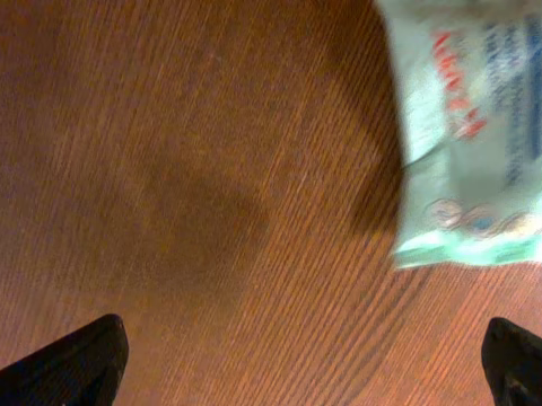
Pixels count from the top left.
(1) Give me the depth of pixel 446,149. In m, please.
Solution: Roughly 0.145 meters.
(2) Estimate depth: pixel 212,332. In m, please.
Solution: Roughly 0.209 meters.
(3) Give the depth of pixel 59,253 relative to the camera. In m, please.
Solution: Roughly 0.220 meters.
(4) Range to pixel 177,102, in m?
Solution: Roughly 0.196 meters.
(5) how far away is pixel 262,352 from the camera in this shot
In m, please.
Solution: Roughly 0.205 meters.
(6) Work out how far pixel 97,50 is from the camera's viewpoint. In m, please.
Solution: Roughly 0.200 meters.
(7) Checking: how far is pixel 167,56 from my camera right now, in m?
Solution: Roughly 0.194 meters.
